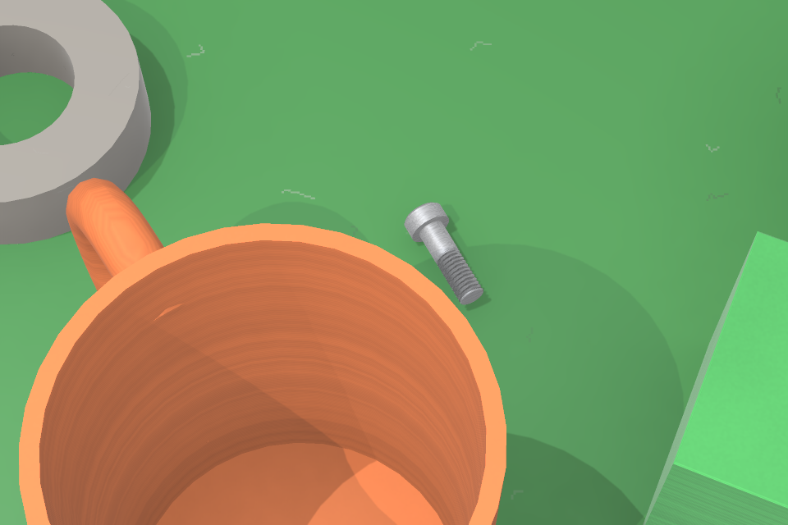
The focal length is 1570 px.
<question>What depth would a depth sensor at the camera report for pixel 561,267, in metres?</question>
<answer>Approximately 0.350 meters.</answer>
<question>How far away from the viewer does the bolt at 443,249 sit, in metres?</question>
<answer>Approximately 0.344 meters.</answer>
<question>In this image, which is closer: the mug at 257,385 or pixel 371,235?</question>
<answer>The mug at 257,385.</answer>
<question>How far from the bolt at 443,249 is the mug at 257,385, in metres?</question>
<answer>Approximately 0.064 meters.</answer>
